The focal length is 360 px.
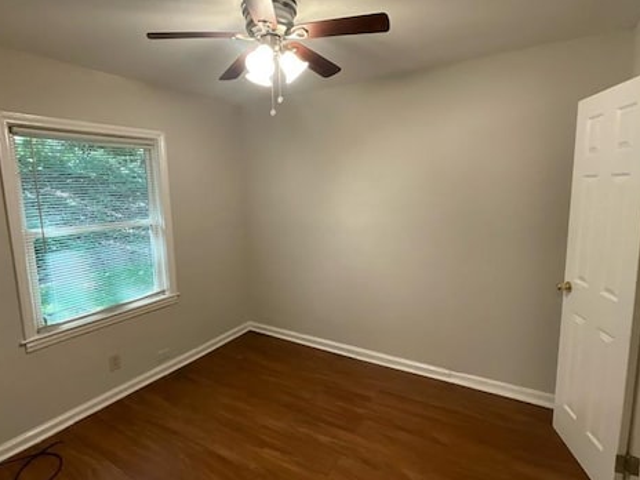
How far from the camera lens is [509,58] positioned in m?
2.42

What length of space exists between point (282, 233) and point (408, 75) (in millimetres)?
1765

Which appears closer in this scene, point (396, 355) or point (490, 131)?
point (490, 131)

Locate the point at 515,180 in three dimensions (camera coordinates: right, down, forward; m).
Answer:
(1.29, -0.40, 2.50)

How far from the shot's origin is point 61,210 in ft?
7.35

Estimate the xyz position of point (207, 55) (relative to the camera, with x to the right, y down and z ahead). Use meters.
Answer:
(-0.72, -1.17, 2.20)

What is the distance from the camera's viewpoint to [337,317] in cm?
336

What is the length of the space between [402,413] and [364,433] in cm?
35

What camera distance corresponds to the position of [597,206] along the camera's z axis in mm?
1887

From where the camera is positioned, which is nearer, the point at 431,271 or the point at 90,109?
the point at 90,109

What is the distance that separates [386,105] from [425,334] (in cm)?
185

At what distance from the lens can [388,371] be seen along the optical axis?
305 centimetres

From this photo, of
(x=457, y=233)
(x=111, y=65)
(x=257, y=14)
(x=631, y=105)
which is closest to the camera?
(x=257, y=14)

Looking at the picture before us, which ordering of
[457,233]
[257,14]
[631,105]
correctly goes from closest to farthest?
[257,14] < [631,105] < [457,233]

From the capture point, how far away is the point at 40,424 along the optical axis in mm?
2147

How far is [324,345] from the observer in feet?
11.3

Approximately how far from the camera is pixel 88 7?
1.57 meters

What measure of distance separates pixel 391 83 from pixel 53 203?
2.56 m

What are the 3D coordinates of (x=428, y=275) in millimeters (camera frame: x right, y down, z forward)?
(832, 276, 2890)

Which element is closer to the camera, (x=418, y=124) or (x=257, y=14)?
(x=257, y=14)

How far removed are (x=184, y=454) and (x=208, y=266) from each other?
5.35ft

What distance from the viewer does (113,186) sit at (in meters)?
2.56

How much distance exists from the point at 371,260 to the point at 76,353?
7.65 ft
